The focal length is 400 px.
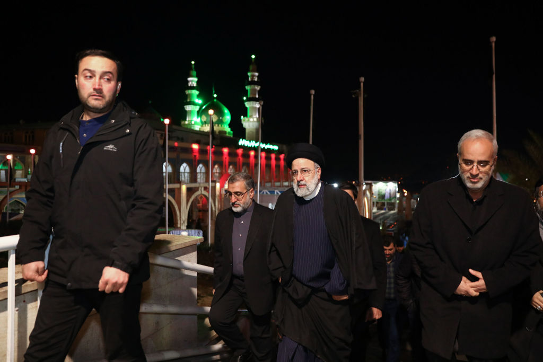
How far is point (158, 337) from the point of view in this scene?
3.60m

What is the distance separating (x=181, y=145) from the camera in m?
34.0

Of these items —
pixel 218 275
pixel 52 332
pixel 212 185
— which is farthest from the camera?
pixel 212 185

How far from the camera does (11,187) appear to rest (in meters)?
23.4

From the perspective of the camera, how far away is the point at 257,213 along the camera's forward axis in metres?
4.23

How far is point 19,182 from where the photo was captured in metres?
23.8

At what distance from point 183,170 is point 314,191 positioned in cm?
3309

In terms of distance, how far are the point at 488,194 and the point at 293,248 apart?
1.50 m

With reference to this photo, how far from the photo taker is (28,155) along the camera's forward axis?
1045 inches

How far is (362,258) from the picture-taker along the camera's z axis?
3.10m

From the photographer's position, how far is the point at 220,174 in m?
39.9

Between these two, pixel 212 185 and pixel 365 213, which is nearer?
pixel 365 213

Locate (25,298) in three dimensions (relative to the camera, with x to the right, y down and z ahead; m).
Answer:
(-1.53, 0.73, 2.47)

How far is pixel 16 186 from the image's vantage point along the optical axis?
23.3m

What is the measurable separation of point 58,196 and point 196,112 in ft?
195

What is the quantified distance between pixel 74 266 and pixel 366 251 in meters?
2.08

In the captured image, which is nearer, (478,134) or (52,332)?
(52,332)

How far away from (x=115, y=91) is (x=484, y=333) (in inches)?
113

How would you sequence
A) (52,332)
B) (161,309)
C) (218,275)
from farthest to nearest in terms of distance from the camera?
(218,275) → (161,309) → (52,332)

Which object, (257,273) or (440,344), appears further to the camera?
(257,273)

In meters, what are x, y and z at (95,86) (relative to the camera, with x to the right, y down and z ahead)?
(-1.01, -0.54, 2.27)

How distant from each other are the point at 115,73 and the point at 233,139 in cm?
4664

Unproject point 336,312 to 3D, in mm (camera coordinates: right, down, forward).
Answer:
(522, 1052, 3150)
